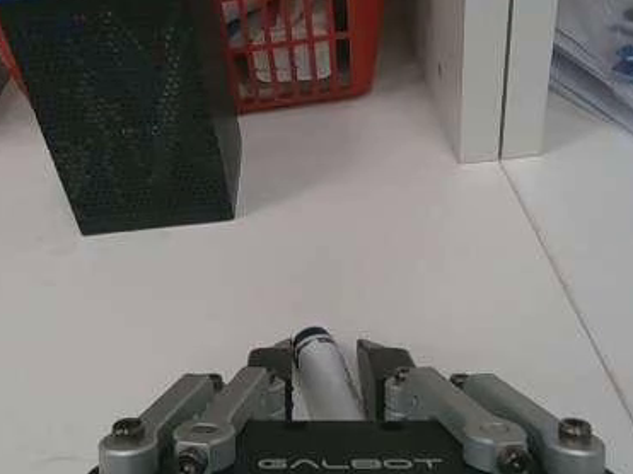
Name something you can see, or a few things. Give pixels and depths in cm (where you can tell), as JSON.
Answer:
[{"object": "black mesh pen holder", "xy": [121, 86]}, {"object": "white pen", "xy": [326, 375], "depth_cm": 20.8}]

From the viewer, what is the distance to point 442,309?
0.246 meters

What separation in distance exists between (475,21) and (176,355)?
18.0 cm

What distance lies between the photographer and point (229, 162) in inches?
11.90

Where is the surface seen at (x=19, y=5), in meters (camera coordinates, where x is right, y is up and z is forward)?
(-0.108, 0.084, 0.234)

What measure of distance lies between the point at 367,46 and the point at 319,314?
0.172 meters

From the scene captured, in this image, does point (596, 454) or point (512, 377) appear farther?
point (512, 377)

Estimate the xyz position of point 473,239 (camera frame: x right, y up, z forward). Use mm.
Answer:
(64, -1, 275)

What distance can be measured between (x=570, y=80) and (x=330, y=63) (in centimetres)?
13.1

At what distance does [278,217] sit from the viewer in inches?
11.82

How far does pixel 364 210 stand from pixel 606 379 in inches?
4.81

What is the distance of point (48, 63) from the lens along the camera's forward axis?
249 millimetres

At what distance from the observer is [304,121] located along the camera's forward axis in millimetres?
365

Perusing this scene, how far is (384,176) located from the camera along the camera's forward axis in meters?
0.317

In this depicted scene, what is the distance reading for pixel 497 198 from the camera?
0.295 meters

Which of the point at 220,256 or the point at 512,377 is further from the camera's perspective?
the point at 220,256

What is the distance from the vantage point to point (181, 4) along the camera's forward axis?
238 millimetres

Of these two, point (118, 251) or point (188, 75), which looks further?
point (118, 251)
